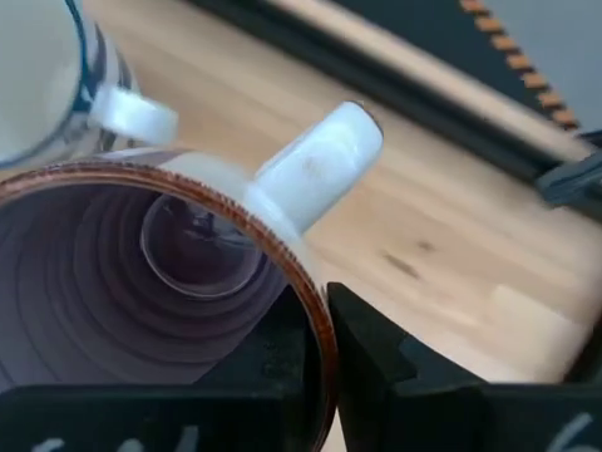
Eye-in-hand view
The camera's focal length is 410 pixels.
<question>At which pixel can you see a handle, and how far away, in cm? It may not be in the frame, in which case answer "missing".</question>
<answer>314,163, 11.7 cm</answer>
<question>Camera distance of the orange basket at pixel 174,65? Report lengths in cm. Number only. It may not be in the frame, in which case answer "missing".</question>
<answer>missing</answer>
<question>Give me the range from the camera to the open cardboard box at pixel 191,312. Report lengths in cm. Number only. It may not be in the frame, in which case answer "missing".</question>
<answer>missing</answer>
